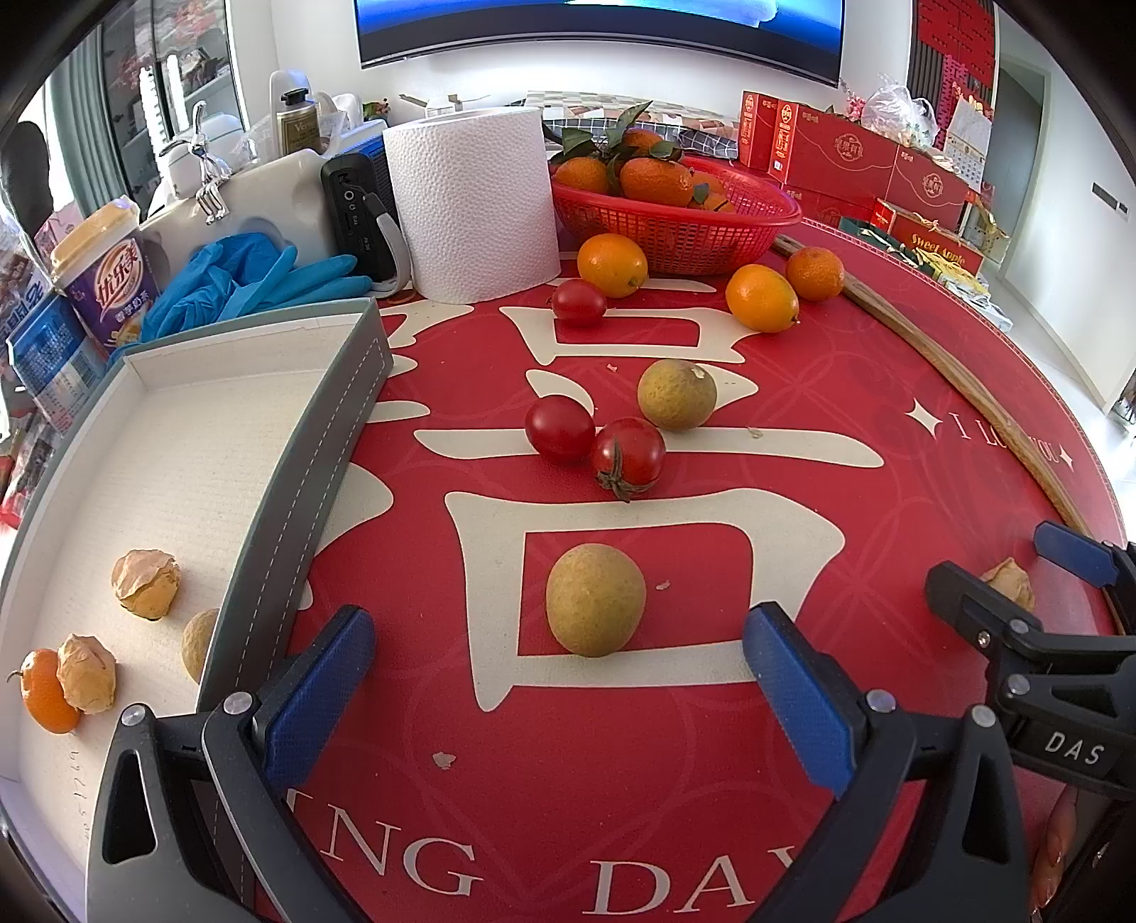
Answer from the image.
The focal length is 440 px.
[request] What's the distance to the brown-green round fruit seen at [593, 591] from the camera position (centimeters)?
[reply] It's roughly 9.6 centimeters from the lens.
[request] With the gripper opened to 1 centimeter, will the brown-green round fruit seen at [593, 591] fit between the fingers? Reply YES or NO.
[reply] NO
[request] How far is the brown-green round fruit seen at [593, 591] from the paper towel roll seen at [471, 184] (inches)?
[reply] About 7.0 inches, straight-line.
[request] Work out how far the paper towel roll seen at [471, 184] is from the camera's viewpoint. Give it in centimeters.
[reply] The camera is 16.0 centimeters from the paper towel roll seen at [471, 184].
